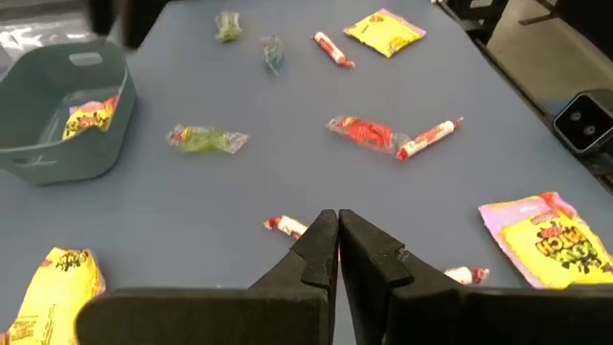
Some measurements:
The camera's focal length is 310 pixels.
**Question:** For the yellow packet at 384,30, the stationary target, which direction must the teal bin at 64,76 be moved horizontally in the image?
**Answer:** right

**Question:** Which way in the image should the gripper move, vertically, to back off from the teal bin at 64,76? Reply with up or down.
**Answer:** down

